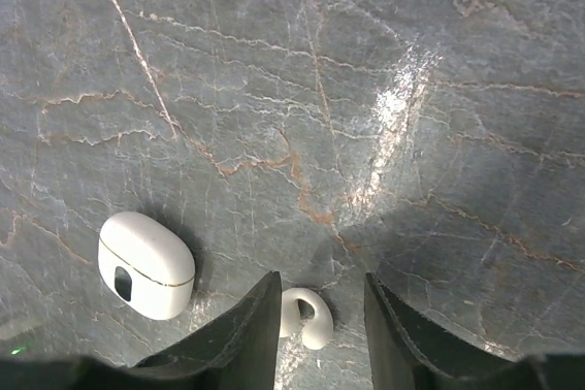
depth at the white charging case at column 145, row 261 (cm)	17.8
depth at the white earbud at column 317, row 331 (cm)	16.0
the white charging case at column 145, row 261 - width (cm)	5.2
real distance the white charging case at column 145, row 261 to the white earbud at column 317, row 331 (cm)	8.3
